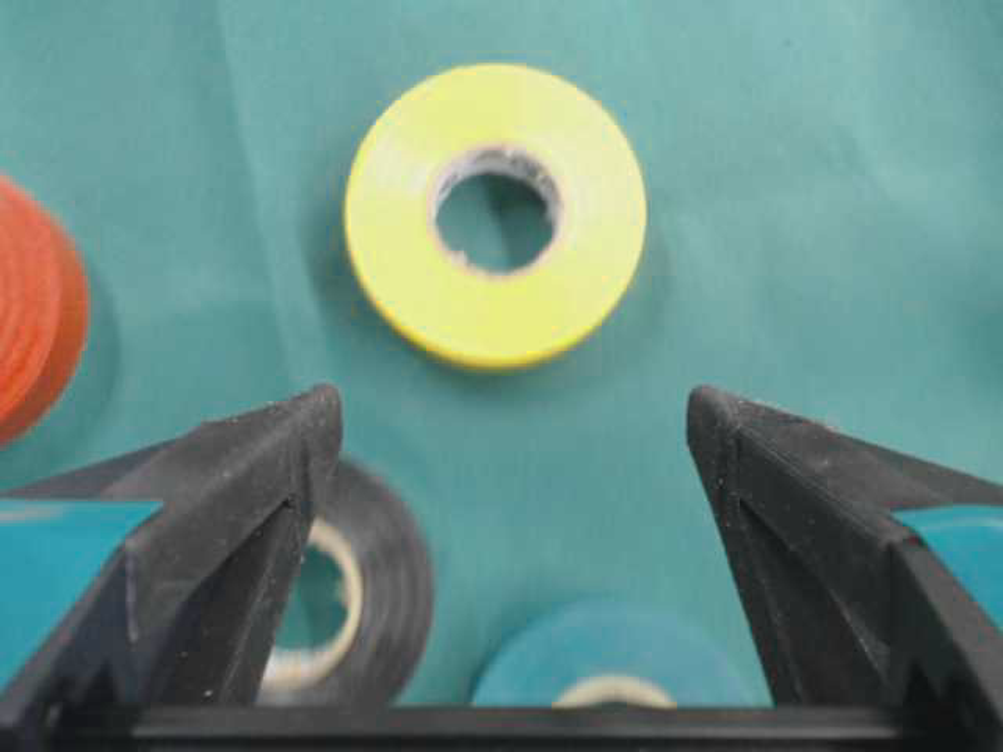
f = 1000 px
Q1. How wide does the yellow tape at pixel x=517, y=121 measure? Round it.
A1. 7 centimeters

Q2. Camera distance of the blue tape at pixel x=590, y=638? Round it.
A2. 23 centimeters

